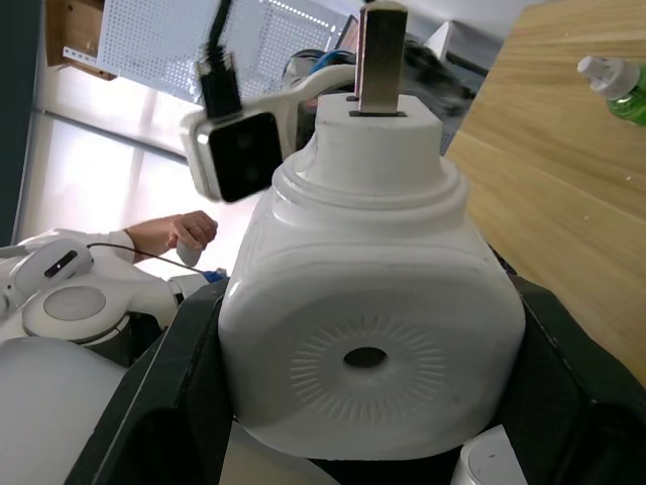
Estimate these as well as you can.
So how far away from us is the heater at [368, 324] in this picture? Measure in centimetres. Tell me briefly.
The heater at [368, 324] appears at a camera distance of 6.9 centimetres.
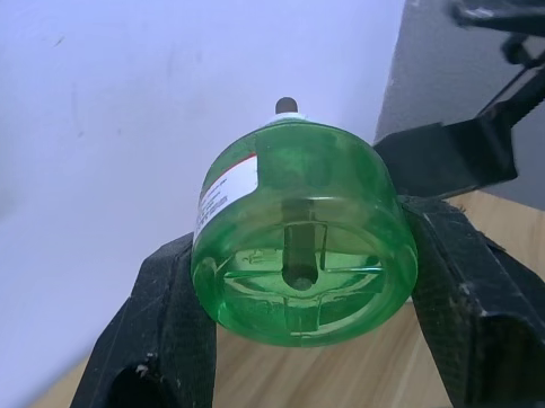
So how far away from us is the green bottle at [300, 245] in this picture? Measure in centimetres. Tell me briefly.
The green bottle at [300, 245] appears at a camera distance of 7.8 centimetres.
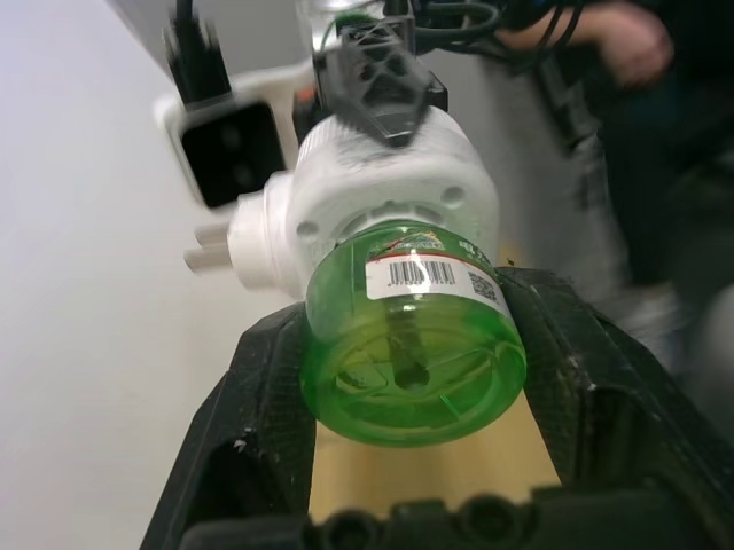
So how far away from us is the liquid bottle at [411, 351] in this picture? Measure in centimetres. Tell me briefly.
The liquid bottle at [411, 351] appears at a camera distance of 7.9 centimetres.
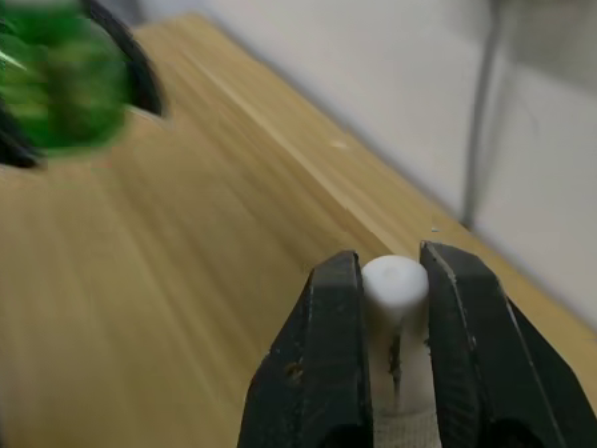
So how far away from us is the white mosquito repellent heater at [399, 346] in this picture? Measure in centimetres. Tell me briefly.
The white mosquito repellent heater at [399, 346] appears at a camera distance of 8.9 centimetres.
